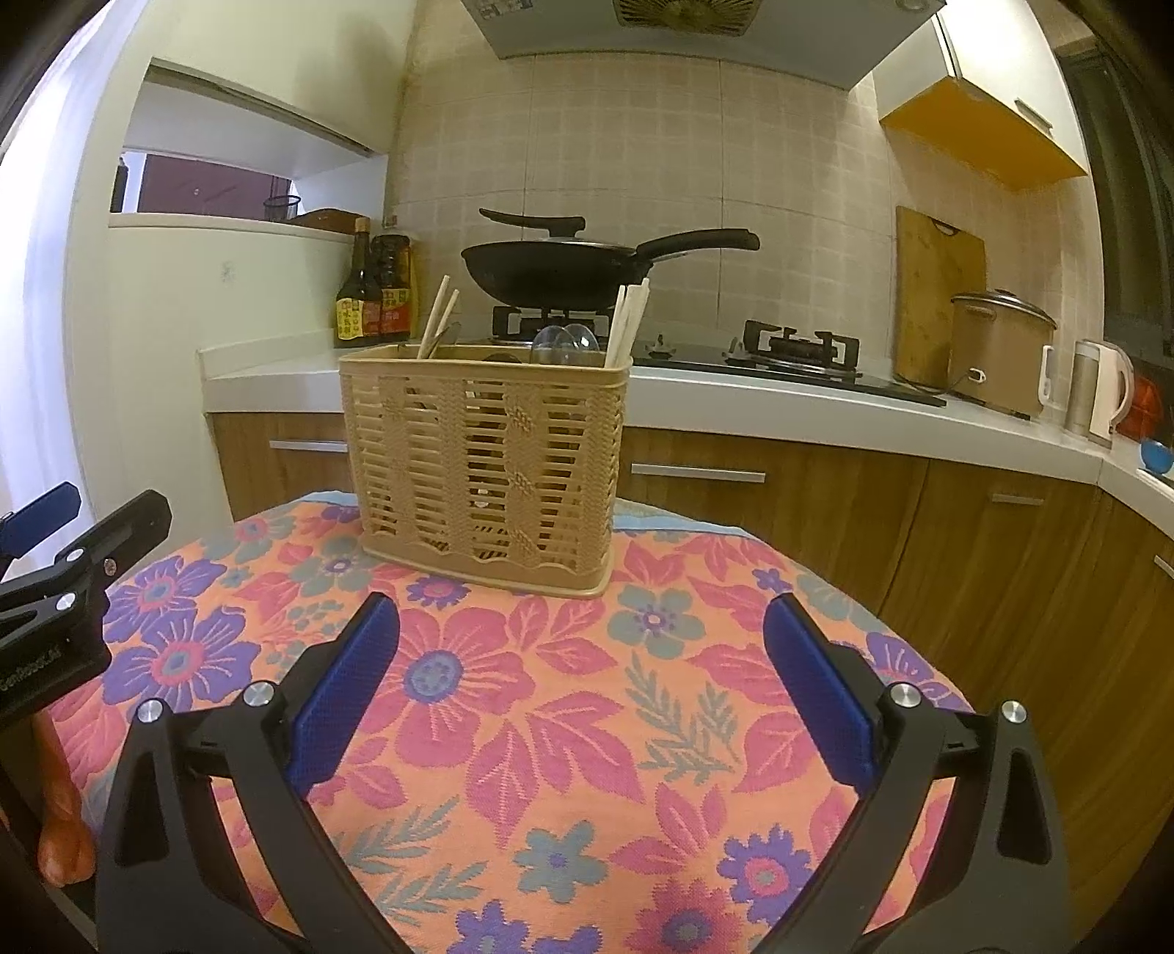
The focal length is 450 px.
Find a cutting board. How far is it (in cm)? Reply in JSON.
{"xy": [939, 260], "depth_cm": 78.8}
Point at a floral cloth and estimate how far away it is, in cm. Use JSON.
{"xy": [556, 776], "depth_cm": 16.4}
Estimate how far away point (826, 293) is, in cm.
90.4
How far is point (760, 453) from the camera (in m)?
0.458
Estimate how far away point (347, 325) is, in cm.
78.3
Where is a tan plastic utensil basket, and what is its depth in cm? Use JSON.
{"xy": [486, 468], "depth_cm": 26.5}
